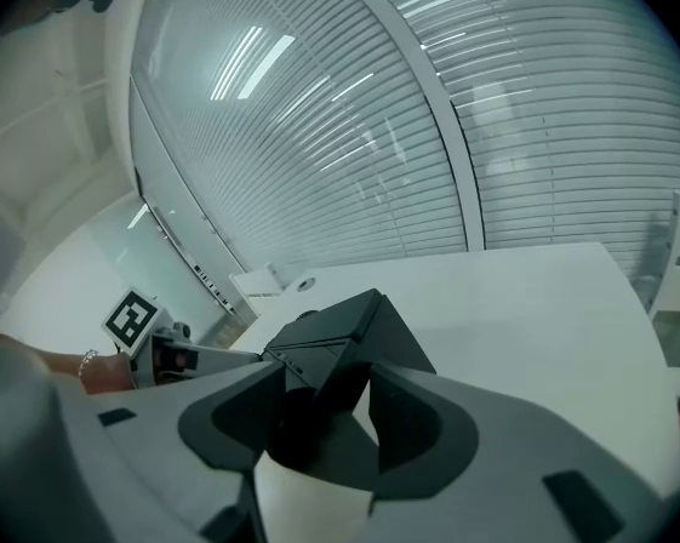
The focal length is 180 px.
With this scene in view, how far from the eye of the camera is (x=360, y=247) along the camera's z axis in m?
0.529

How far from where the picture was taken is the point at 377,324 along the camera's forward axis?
105 millimetres

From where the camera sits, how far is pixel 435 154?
299 mm

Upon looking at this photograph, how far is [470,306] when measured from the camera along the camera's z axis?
242mm

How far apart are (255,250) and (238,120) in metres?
0.553

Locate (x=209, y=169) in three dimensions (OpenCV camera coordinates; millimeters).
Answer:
(-549, -441, 618)

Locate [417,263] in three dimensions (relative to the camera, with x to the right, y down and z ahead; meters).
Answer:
(0.172, -0.018, 0.391)

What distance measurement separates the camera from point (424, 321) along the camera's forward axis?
26.2 cm

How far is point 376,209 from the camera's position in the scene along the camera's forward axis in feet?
1.420

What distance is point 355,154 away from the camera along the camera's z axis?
372mm

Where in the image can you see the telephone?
(336, 343)

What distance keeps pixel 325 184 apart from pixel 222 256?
3.126 feet

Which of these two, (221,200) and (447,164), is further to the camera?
(221,200)

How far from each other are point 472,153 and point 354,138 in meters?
0.236

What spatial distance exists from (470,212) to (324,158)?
34.5cm

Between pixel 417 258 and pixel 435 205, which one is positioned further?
pixel 417 258

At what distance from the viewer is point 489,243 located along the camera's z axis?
336mm

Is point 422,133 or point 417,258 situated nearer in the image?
point 422,133
